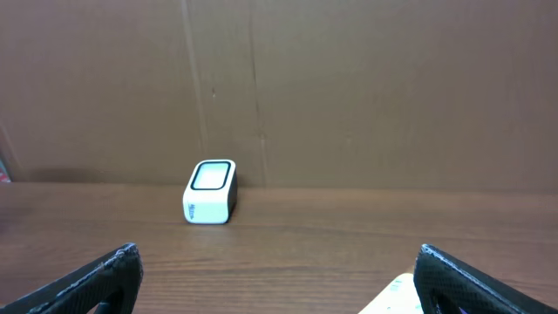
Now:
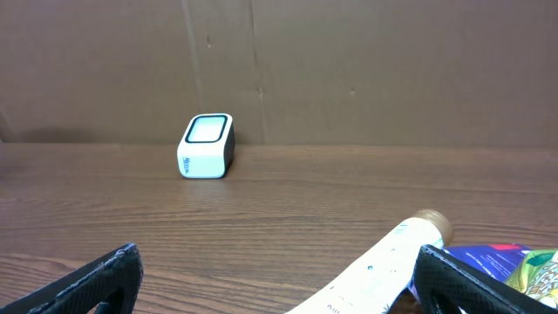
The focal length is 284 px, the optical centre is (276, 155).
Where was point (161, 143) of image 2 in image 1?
[166, 183]
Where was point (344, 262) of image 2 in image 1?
out of view
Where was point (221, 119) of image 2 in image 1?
[225, 166]
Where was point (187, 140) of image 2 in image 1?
[193, 187]
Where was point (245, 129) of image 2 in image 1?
[247, 172]
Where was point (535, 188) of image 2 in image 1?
[525, 237]
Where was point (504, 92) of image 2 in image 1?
[490, 141]
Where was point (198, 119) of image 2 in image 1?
[203, 165]
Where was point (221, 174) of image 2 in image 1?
[225, 219]
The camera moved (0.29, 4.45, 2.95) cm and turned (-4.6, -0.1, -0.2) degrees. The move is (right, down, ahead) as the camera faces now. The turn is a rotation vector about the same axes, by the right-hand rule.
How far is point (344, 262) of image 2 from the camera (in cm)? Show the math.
Same point in image 1: out of view, so can't triangulate
Depth ≈ 32.4 cm
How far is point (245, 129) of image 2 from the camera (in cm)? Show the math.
Same point in image 1: (247, 172)
Lens distortion: small
Without the rotation = (247, 172) rotated by (4.6, 0.1, 0.2) degrees = (248, 149)
Shift in y = 149 − 129 = 20 px
Pixels from centre = 149 − 155 = -6 px
Depth = (focal length × move down − pixels from centre × move ahead) / shift = (284 × 4.45 − (-6) × 2.95) / 20 = (1263.8 − (-17.7)) / 20 = 1281.5 / 20 = 64.1 cm
